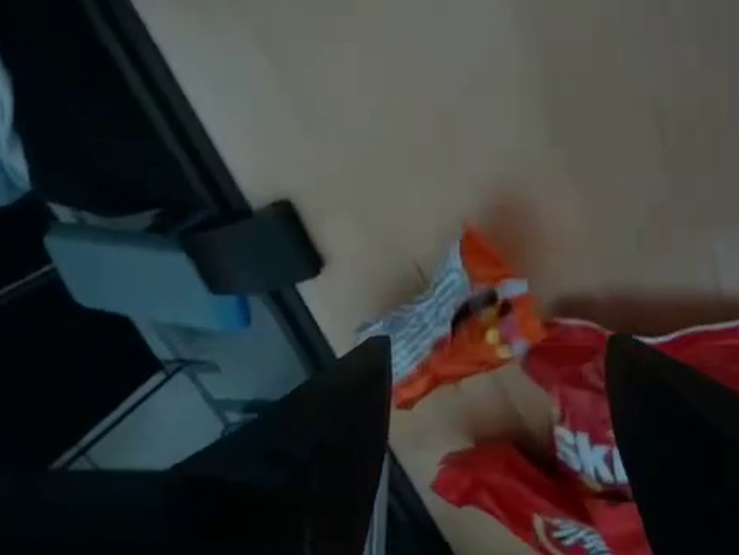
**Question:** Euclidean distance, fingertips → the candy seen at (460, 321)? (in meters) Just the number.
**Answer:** 0.025

